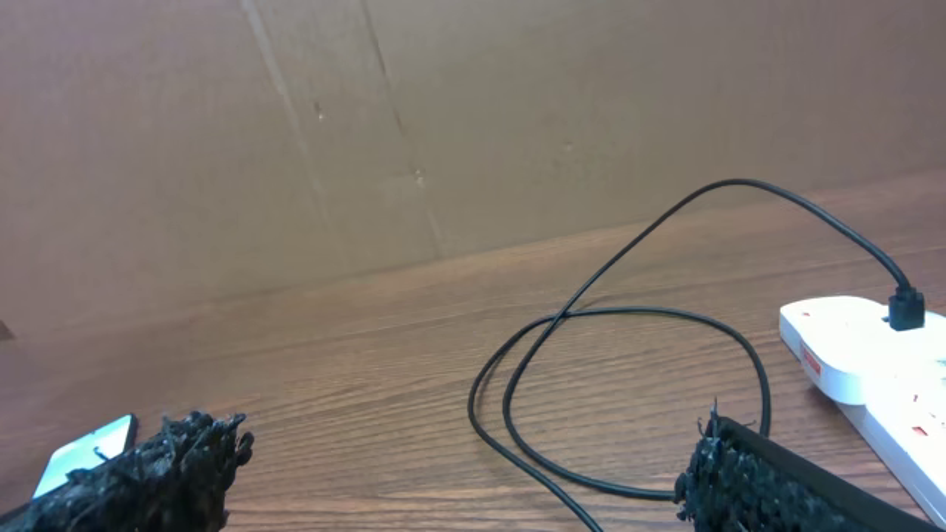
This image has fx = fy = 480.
Right or left — which way should the gripper go to line up with the white power strip?
A: right B: left
Answer: A: right
which way should the plug move sideways to be horizontally centered in the image? select one please.
A: left B: right
Answer: A: left
